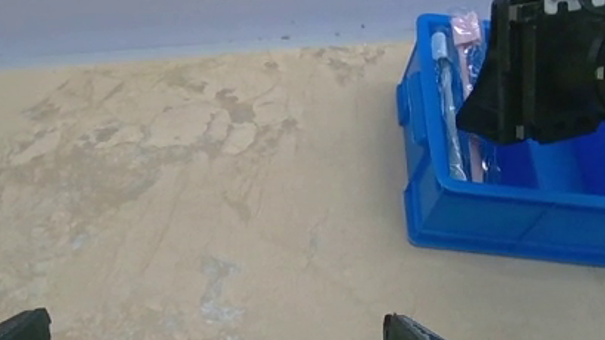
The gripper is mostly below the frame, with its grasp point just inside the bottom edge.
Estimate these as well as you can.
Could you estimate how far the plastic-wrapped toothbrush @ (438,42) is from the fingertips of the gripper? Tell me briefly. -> My estimate: 437 mm.
